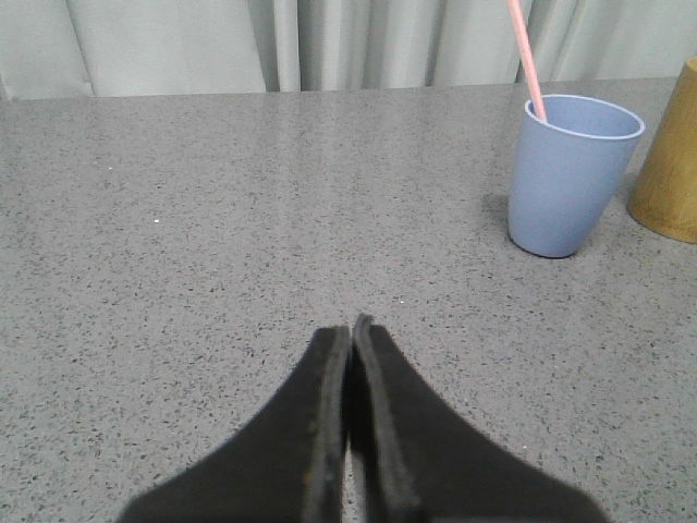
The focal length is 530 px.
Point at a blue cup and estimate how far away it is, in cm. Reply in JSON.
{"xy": [572, 157], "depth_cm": 34.8}
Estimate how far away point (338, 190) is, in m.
0.48
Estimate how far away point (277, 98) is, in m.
0.65
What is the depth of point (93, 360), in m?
0.30
